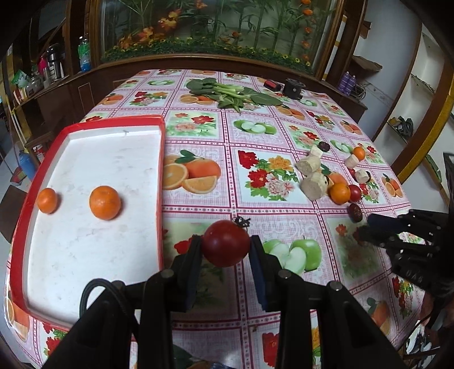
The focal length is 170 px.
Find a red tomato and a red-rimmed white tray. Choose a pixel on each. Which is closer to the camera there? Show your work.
Red tomato: pixel (226, 242), depth ≈ 10.3 cm
Red-rimmed white tray: pixel (123, 249), depth ≈ 14.7 cm
Compare the depths: 10.3 < 14.7
Closer to the camera: red tomato
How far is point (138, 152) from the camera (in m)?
0.230
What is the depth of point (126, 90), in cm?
36.4
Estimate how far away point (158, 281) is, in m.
0.070
